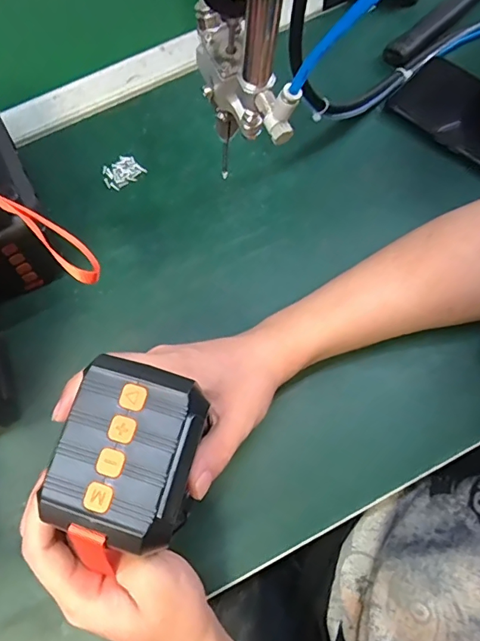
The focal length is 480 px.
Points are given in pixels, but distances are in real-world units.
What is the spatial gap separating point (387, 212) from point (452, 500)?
9.23 inches

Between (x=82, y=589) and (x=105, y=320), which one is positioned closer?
(x=82, y=589)

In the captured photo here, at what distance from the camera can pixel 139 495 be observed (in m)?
0.183

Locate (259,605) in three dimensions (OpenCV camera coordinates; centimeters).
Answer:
(1.6, 26.7, 44.2)

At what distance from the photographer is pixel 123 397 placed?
196mm

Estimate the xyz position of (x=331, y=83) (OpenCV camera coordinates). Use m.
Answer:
(0.087, -0.235, 0.497)

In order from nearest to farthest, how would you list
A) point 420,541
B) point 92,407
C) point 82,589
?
point 92,407 → point 82,589 → point 420,541

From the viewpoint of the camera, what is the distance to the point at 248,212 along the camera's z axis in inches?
15.85

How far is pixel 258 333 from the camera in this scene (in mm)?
321

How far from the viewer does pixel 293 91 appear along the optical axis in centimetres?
19.7

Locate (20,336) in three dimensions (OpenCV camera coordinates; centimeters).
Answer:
(-17.1, 1.2, 35.0)

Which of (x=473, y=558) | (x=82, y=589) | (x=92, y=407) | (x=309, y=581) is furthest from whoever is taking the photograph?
(x=309, y=581)

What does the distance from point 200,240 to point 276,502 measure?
0.676ft

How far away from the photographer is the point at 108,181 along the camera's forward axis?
1.328 ft

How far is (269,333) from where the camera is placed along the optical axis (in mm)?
320

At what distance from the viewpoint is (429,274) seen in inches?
13.01

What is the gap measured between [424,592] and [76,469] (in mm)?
302

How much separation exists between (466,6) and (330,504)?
1.558 ft

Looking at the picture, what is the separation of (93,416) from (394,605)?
325 millimetres

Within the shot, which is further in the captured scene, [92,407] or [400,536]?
[400,536]

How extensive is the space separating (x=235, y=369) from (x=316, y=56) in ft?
0.567

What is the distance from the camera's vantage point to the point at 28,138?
409mm

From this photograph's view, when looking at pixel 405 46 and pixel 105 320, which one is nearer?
pixel 105 320
